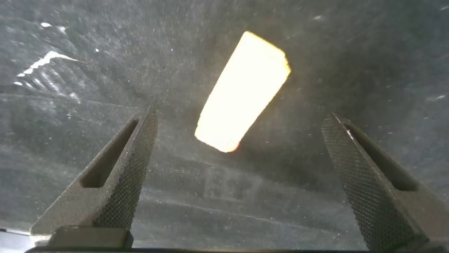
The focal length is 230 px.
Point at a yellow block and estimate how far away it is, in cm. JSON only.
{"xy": [256, 71], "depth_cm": 11.6}
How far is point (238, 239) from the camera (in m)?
0.258
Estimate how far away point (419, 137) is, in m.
0.161
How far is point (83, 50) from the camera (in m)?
0.150
